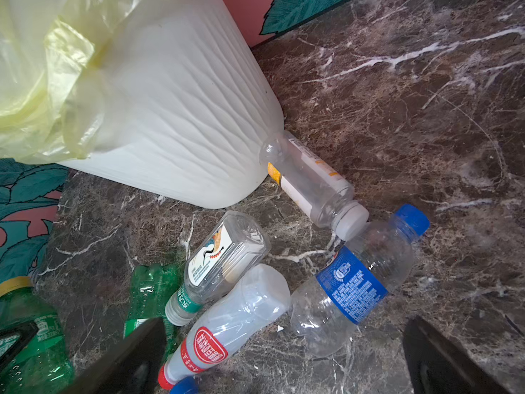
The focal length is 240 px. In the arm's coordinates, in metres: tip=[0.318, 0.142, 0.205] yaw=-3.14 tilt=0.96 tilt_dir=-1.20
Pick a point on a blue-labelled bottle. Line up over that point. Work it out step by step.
Blue-labelled bottle: pixel (334, 300)
Where the gripper would land: (354, 316)
Gap right in the image ~ -0.014 m
Gap up in the image ~ 0.012 m
Image right, in the arm's axes = (cos(yaw), sin(yaw)) = (cos(-3.14), sin(-3.14)) = (-1.000, -0.002)
Image up, in the arm's axes = (-sin(yaw), cos(yaw)) = (0.002, -1.000)
Move = gap right * image right + gap up * image up = -0.014 * (-1.000, -0.002) + 0.012 * (0.002, -1.000) = (0.014, -0.012) m
New position = tip + move = (0.318, 0.142) + (0.014, -0.012) = (0.332, 0.130) m
Distance to move = sqrt(0.014**2 + (-0.012)**2) = 0.018 m
Already lined up (within 0.02 m)? 0.018 < 0.02, so yes
